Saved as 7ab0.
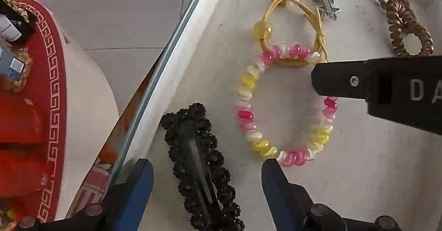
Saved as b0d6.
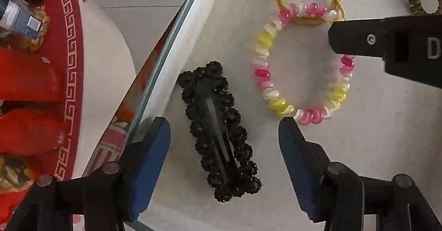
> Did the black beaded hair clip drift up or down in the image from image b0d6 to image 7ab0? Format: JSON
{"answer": "down"}
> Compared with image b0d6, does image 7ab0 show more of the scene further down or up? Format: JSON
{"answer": "up"}
